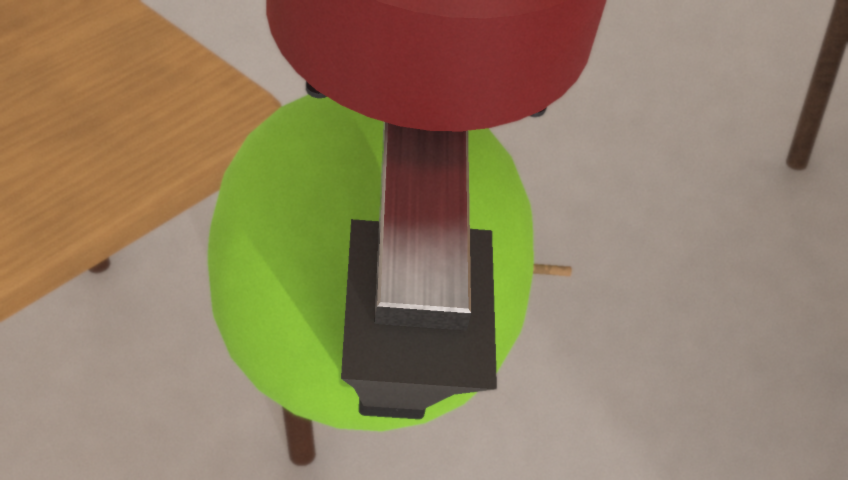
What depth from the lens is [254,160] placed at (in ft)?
0.83

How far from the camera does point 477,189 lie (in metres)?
0.25

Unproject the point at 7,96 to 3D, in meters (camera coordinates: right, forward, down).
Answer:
(-0.325, 0.905, -0.112)

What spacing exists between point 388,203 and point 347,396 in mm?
69

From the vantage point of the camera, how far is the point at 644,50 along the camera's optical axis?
170.7 cm

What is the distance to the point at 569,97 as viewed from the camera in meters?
1.63

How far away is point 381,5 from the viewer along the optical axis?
0.18 meters

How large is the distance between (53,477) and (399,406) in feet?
3.48

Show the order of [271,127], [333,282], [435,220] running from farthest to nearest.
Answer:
1. [271,127]
2. [333,282]
3. [435,220]

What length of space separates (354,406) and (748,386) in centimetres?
110.4

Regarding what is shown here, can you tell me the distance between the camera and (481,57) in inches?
7.26

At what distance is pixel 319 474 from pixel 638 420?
0.35 meters

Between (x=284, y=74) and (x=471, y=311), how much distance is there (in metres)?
1.51

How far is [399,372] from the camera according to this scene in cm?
18.0

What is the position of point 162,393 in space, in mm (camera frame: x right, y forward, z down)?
(-287, 1273, 169)

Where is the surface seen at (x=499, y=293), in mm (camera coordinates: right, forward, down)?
(16, 249, 11)

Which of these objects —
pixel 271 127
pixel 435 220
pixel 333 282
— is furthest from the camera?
pixel 271 127

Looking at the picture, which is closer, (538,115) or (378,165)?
(538,115)

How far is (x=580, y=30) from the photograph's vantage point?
193 mm

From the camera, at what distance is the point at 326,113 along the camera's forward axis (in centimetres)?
25.1

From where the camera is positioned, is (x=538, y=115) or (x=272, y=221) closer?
(x=538, y=115)

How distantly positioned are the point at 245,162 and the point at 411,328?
8.4cm
